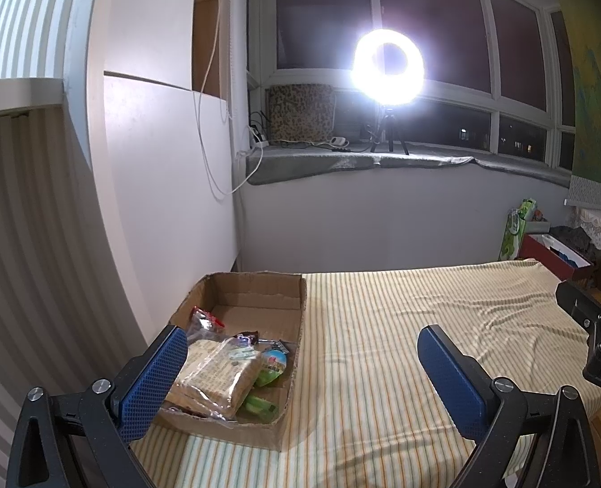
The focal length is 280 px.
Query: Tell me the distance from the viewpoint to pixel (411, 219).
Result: 93cm.
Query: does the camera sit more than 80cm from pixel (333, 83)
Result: Yes.
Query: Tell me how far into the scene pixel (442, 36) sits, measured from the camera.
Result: 123cm.
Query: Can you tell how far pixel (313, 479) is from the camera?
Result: 18cm.
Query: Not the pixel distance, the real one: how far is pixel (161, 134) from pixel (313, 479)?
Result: 50cm.
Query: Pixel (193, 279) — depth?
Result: 53cm.
